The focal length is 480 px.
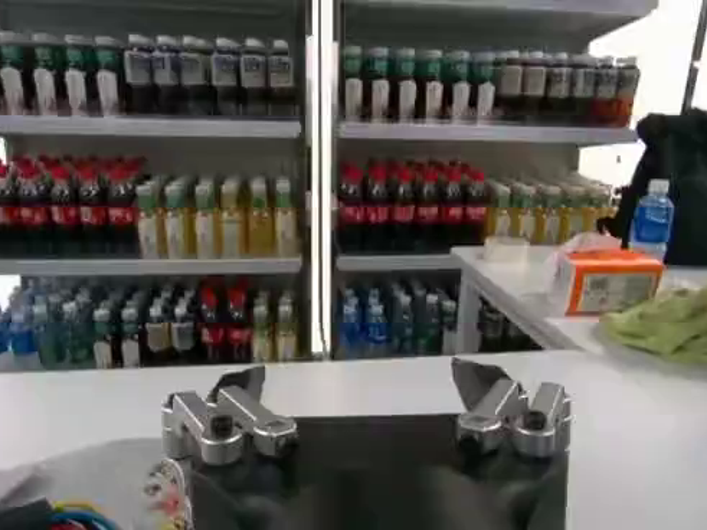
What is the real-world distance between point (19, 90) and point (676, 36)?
210.1cm

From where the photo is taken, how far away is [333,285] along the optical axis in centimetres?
124.0

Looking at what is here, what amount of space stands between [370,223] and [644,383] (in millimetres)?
869

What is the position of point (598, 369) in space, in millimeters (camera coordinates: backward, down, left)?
(-592, 131, -307)

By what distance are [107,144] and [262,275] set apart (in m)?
0.631

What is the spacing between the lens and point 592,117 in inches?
54.52

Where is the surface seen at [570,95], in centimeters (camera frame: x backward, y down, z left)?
(-134.2, -47.4, -61.2)

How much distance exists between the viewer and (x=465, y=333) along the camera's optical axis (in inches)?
48.31

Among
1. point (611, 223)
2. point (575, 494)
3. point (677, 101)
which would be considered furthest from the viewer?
point (677, 101)

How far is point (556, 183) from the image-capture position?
57.87 inches

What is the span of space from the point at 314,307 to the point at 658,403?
2.749 ft

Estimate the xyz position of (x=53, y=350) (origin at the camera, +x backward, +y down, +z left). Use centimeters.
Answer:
(-128.7, 23.5, 82.0)

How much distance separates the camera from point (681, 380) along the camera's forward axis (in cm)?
57.0

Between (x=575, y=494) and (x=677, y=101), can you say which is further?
(x=677, y=101)

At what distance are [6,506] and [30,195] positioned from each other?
1.112 meters

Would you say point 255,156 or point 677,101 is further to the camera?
point 677,101

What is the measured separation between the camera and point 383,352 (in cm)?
140.7

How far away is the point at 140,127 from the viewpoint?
1.192 meters

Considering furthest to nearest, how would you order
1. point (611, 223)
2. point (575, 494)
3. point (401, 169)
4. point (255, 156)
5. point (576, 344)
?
point (255, 156) > point (401, 169) > point (611, 223) > point (576, 344) > point (575, 494)

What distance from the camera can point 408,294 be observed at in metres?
1.444

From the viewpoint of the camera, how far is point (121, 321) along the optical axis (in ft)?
4.320

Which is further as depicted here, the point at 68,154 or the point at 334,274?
the point at 68,154

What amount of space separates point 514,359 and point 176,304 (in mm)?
1048
